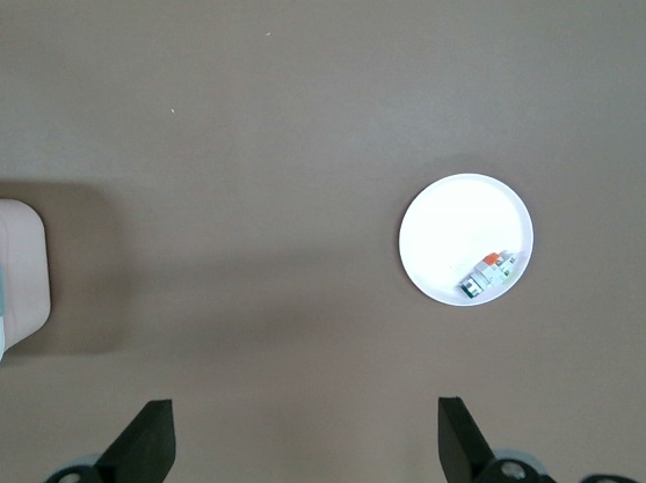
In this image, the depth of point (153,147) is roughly 63.7 cm.
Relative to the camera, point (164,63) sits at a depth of 62.1 cm.
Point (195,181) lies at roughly 64.0 cm from the camera.
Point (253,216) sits 64.2 cm from the camera.
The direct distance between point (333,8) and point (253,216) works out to 30.1 cm.
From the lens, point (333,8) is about 60.0 cm away.
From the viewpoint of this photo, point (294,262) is 64.8 cm away.
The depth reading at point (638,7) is 57.8 cm.
